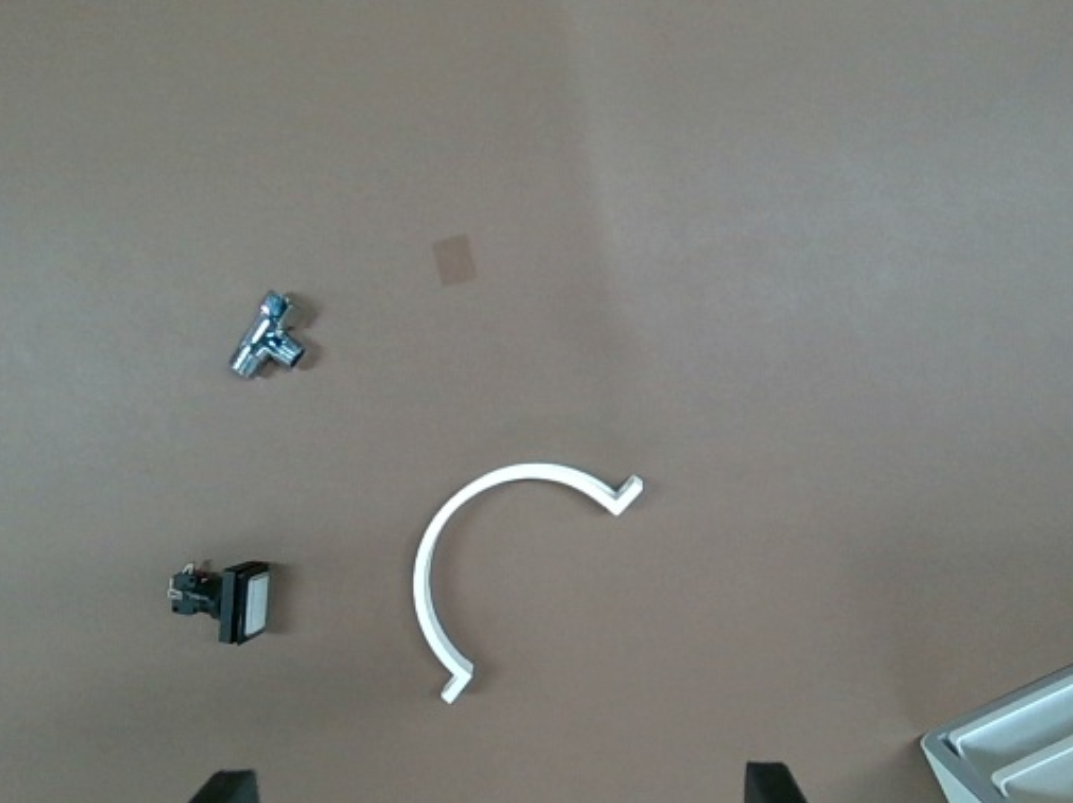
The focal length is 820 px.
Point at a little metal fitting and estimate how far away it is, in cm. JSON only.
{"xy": [266, 342], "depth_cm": 53.4}
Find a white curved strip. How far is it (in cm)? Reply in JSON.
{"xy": [616, 501], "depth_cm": 54.4}
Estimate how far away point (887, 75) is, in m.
0.53
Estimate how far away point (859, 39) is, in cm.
53.1
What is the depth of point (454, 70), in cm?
53.0
